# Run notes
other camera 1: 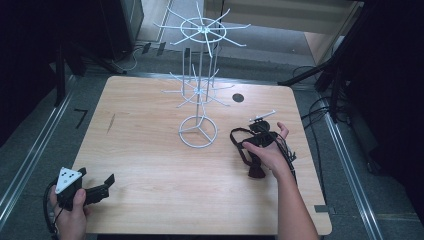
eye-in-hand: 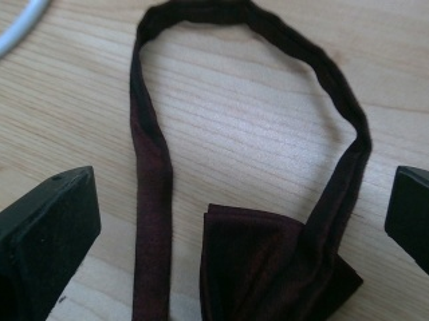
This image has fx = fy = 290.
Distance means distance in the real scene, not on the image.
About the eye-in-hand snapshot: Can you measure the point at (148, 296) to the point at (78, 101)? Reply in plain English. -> Roughly 0.088 metres.
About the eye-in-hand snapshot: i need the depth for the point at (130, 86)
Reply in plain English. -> 0.125 metres or so.
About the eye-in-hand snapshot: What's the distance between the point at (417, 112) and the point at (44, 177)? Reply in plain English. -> About 0.156 metres apart.
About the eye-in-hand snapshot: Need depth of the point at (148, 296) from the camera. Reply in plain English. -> Looks like 0.116 metres.
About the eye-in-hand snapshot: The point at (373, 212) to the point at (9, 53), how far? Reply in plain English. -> Best guess: 0.171 metres.
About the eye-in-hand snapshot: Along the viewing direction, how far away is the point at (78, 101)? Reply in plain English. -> About 0.128 metres from the camera.
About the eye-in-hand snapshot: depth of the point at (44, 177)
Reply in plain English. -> 0.127 metres, roughly.
